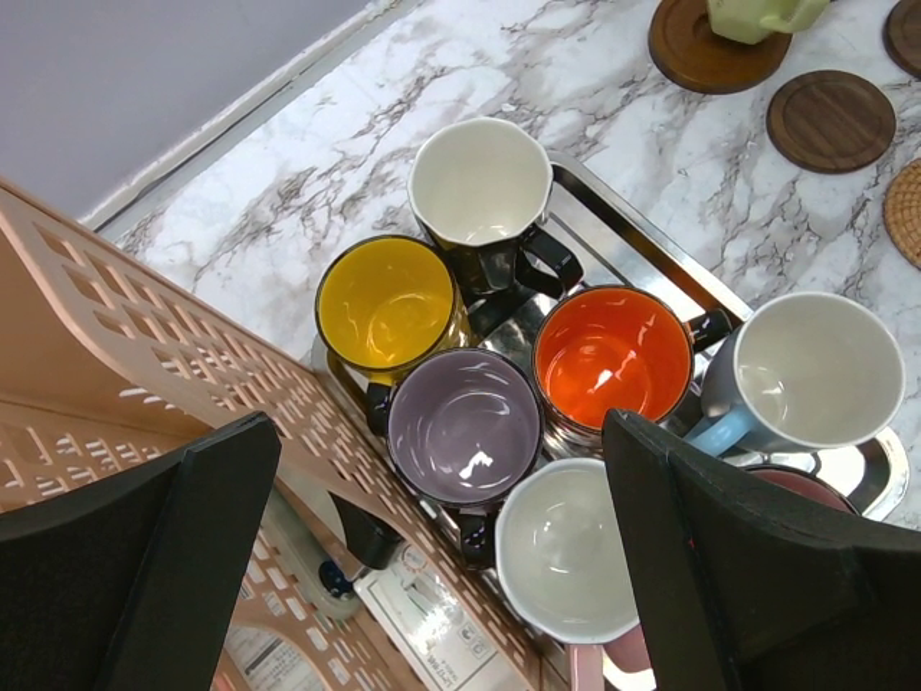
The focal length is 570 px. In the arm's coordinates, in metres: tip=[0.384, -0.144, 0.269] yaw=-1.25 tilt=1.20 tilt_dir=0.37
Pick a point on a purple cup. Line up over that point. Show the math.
Purple cup: pixel (465, 425)
Where the gripper would land: (492, 487)
Error right in the picture ≈ -0.022 m
Error up in the picture ≈ 0.047 m
Picture right, in the arm's axes = (cos(yaw), sin(yaw)) = (cos(-1.25), sin(-1.25)) = (0.315, -0.949)
Picture up, in the arm's axes = (-sin(yaw), cos(yaw)) = (0.949, 0.315)
Move = error right · picture right + error up · picture up = -0.022 · (0.315, -0.949) + 0.047 · (0.949, 0.315) = (0.038, 0.036) m
Goal = tip + move = (0.384, -0.144) + (0.038, 0.036) = (0.422, -0.108) m
Distance to move = √(0.038² + 0.036²) = 0.052 m
Lined up already (within 0.02 m)? 0.052 ≥ 0.02, so no
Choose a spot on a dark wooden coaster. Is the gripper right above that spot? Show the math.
Dark wooden coaster: pixel (829, 118)
Where the gripper would land: (492, 487)
Error right in the picture ≈ 0.261 m
Error up in the picture ≈ 0.272 m
Picture right, in the arm's axes = (cos(yaw), sin(yaw)) = (cos(-1.25), sin(-1.25)) = (0.315, -0.949)
Picture up, in the arm's axes = (-sin(yaw), cos(yaw)) = (0.949, 0.315)
Move = error right · picture right + error up · picture up = 0.261 · (0.315, -0.949) + 0.272 · (0.949, 0.315) = (0.340, -0.162) m
Goal = tip + move = (0.384, -0.144) + (0.340, -0.162) = (0.724, -0.306) m
Distance to move = √(0.340² + (-0.162)²) = 0.377 m
Lined up (within 0.02 m)? 0.377 ≥ 0.02, so no
